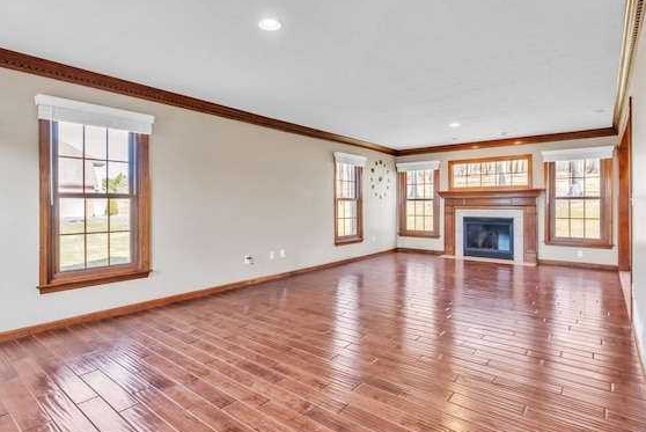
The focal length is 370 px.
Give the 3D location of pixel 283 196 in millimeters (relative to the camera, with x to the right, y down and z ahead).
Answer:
(-631, -313, 5724)

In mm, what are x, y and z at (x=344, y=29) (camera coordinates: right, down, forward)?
(154, -1363, 2640)

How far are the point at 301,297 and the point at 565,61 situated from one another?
364 cm

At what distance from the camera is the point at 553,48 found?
118 inches

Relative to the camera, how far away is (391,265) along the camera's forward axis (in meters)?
6.75

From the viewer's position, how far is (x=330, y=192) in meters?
6.69

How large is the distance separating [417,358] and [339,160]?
452cm

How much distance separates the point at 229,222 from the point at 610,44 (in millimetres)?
4301

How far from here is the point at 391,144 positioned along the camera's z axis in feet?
25.1

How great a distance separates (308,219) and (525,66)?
12.5 ft

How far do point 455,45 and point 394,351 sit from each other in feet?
8.14

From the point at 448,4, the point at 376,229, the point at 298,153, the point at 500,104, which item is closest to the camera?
the point at 448,4

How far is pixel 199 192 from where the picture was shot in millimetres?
4517

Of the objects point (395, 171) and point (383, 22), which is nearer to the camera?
point (383, 22)

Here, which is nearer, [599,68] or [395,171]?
[599,68]

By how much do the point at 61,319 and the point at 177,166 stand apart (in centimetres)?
193

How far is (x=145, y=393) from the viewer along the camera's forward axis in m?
2.29

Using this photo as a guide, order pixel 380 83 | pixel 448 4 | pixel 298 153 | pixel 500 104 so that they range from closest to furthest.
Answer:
1. pixel 448 4
2. pixel 380 83
3. pixel 500 104
4. pixel 298 153

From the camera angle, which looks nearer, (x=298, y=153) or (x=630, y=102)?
(x=630, y=102)

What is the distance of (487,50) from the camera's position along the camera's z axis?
3023 mm

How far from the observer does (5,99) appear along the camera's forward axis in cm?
303

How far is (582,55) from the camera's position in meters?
3.13

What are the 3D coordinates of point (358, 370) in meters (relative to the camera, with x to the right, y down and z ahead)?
(0.24, 1.08, 2.62)
